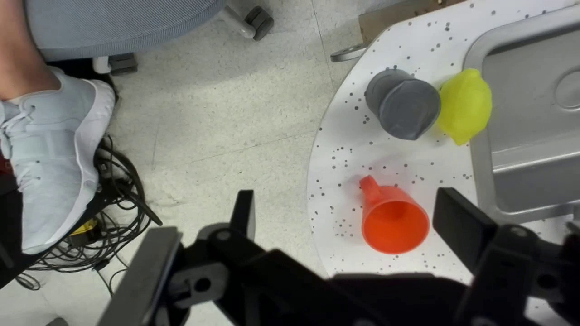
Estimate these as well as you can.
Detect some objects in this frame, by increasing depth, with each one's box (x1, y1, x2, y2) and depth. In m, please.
1. gray cup: [365, 69, 441, 140]; 0.226 m
2. yellow lemon: [436, 69, 492, 145]; 0.252 m
3. orange cup: [359, 175, 430, 254]; 0.294 m
4. gray metal sink: [464, 6, 580, 223]; 0.367 m
5. gray office chair: [25, 0, 274, 71]; 0.407 m
6. white sneaker: [0, 68, 115, 254]; 0.450 m
7. black cable: [29, 135, 162, 273]; 1.019 m
8. black cable: [15, 273, 41, 291]; 1.250 m

